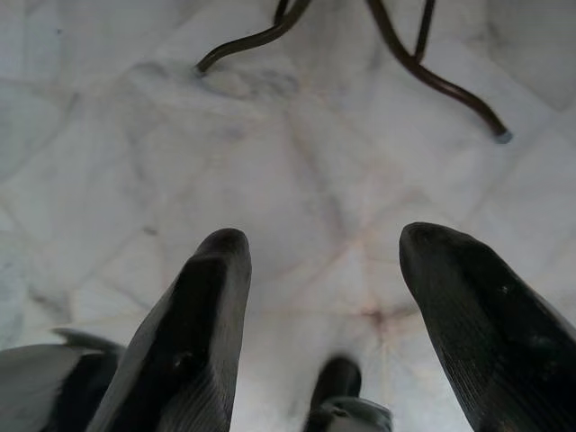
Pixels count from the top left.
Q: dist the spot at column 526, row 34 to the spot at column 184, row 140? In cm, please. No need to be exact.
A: About 82 centimetres.
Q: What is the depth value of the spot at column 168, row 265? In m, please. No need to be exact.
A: 0.71 metres.
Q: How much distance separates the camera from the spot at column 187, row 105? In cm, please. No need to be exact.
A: I'd estimate 81 centimetres.
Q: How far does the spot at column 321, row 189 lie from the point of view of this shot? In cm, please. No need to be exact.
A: The depth is 71 centimetres.
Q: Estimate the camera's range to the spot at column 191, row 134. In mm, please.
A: It's about 794 millimetres away.
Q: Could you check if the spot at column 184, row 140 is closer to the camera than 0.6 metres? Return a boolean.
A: false
